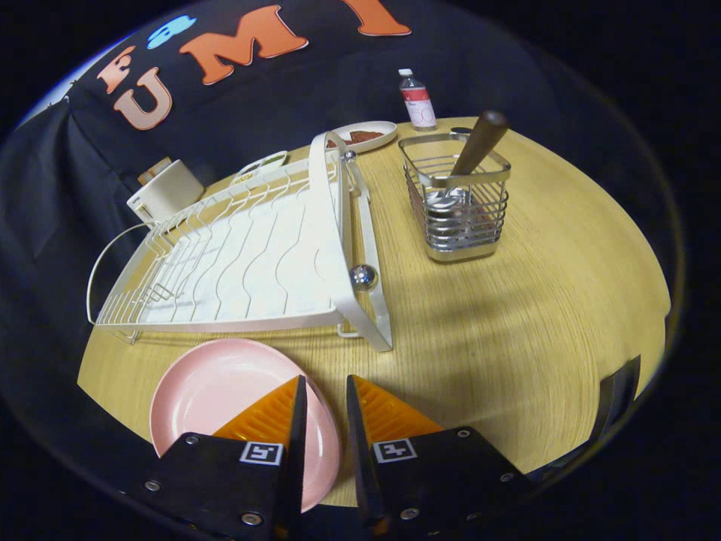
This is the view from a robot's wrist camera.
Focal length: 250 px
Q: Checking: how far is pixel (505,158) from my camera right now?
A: Approximately 31.5 cm.
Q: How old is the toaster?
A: Can't tell from the photo.
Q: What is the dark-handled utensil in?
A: It is in the metal wire basket.
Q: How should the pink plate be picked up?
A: Grip it gently by the rim.
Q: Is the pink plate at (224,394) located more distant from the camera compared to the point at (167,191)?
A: No.
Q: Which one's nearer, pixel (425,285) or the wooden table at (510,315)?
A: The wooden table at (510,315).
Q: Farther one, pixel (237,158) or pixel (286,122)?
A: Pixel (237,158).
